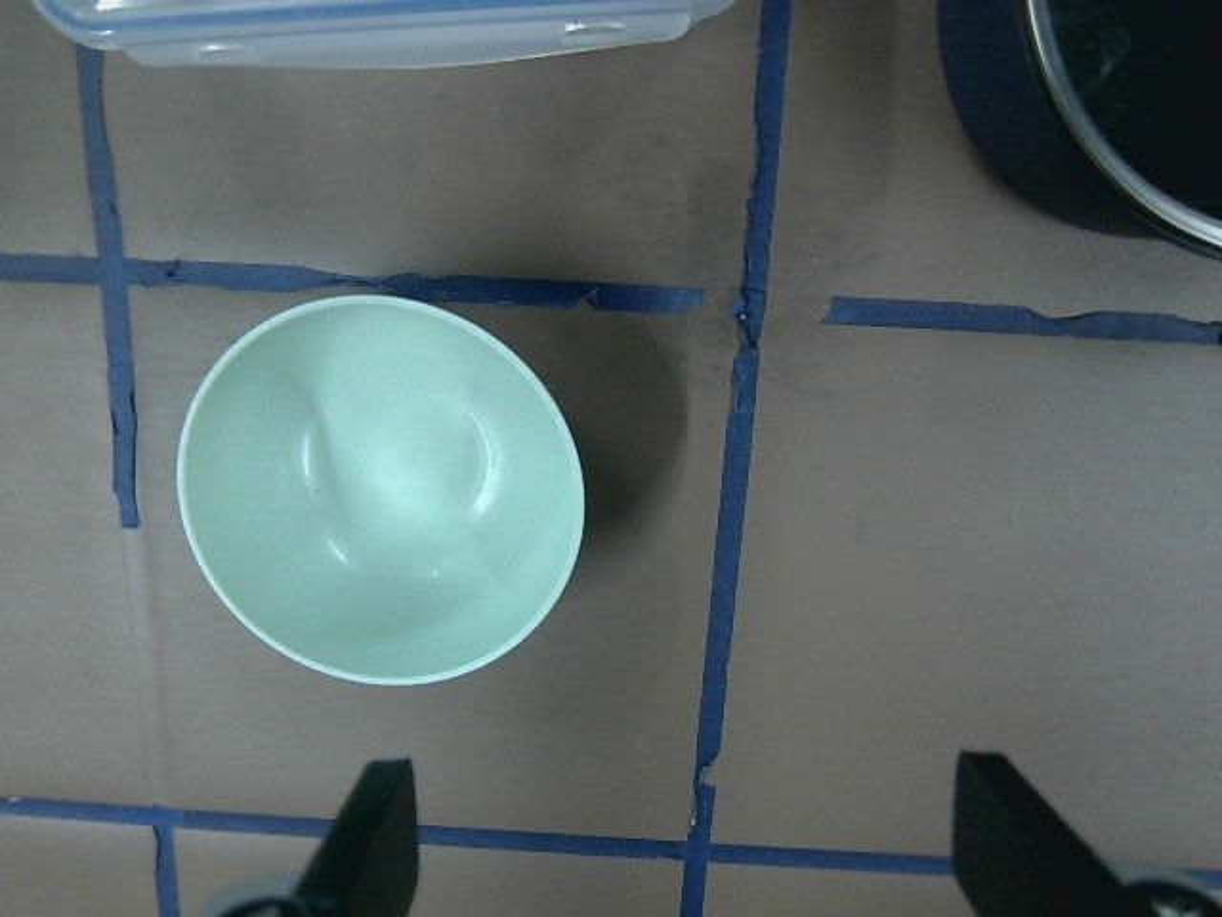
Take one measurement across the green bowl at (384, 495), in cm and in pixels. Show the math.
Real span ≈ 13.5 cm
Edges: (178, 490), (583, 490)
Span in pixels = 583 - 178 = 405 px
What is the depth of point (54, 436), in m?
0.345
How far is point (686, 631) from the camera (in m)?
0.360
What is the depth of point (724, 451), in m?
0.339
